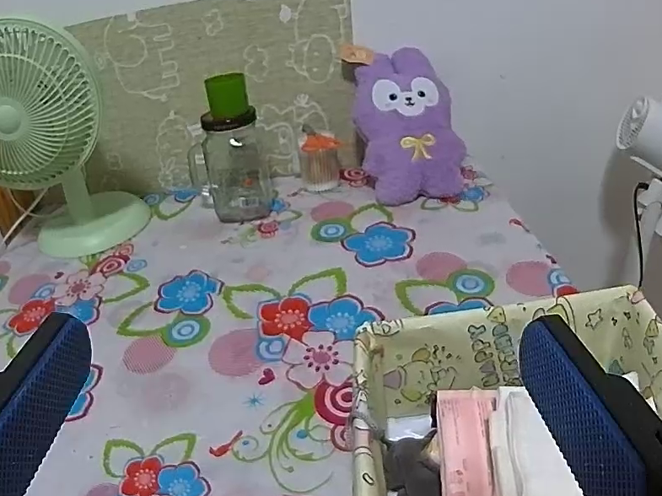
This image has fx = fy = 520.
If the image were mistakenly rotated 180 degrees, which side of centre would the green fan land on, left or right? right
Suppose the green fan is rotated so it points at the purple plush bunny. Does it then point left or right in the camera's view? right
